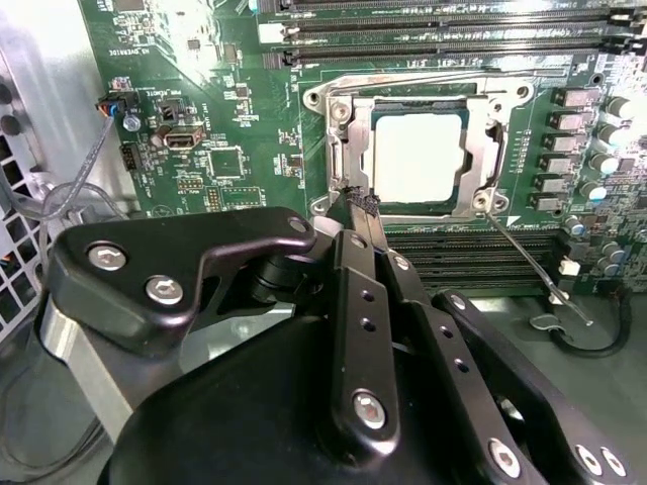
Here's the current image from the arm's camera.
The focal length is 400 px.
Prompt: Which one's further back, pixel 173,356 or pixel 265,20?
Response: pixel 265,20

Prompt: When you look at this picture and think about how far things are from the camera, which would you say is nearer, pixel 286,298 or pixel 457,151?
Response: pixel 286,298

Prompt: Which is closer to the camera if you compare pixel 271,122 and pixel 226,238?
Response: pixel 226,238

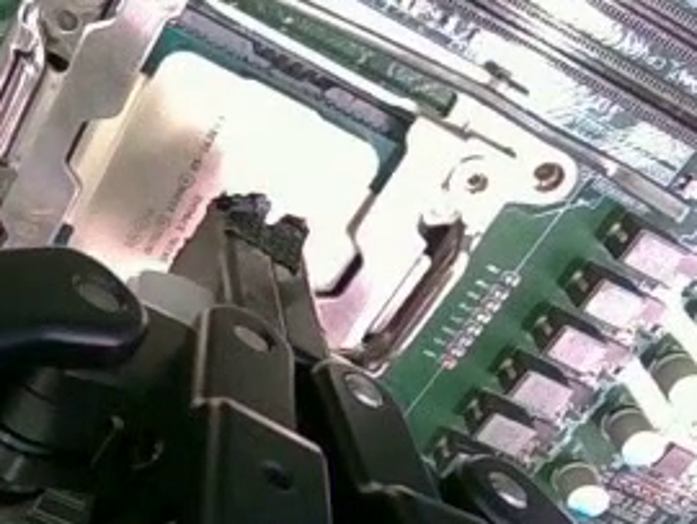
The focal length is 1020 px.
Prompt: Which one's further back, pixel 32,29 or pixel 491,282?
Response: pixel 491,282

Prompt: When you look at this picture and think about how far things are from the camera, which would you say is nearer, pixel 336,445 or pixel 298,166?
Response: pixel 336,445

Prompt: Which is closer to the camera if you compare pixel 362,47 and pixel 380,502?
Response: pixel 380,502

